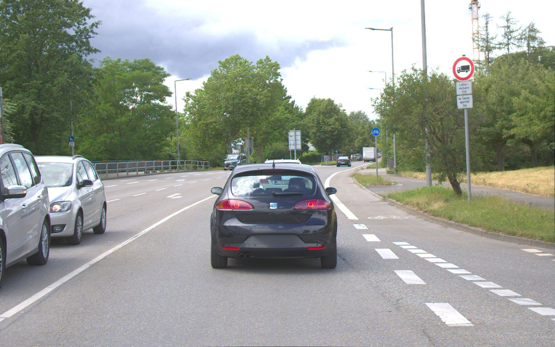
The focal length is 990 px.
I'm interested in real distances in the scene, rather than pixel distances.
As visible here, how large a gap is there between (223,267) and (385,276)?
6.94 ft

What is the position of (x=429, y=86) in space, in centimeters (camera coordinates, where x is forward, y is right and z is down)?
(2646, 410, -221)

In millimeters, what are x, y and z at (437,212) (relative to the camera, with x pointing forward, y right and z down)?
(23914, 3916, 1024)

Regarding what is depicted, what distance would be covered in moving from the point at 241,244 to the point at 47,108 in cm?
6098

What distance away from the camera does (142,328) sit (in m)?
8.88

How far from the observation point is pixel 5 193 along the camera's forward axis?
11.9m

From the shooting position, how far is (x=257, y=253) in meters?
12.5

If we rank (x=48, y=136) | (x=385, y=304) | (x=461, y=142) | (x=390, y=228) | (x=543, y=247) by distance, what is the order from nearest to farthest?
(x=385, y=304) → (x=543, y=247) → (x=390, y=228) → (x=461, y=142) → (x=48, y=136)

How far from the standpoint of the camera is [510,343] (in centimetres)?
828

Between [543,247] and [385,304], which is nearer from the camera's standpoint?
[385,304]

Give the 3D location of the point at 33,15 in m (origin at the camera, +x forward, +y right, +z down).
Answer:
(76.04, -18.56, -11.77)

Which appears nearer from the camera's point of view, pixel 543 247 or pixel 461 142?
pixel 543 247

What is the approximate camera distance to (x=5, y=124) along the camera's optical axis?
155 feet

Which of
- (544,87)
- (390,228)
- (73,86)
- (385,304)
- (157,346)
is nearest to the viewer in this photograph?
(157,346)

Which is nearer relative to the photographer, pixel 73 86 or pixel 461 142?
pixel 461 142

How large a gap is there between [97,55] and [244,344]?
68796 mm

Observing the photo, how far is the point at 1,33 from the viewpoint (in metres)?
73.0

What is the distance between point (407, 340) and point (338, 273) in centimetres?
460

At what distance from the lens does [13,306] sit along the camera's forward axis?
10.1 metres

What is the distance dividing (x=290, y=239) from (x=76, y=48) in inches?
2327

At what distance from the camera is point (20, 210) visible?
39.5 ft

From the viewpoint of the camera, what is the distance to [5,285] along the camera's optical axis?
11.2 m

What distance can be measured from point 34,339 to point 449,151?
18.3m
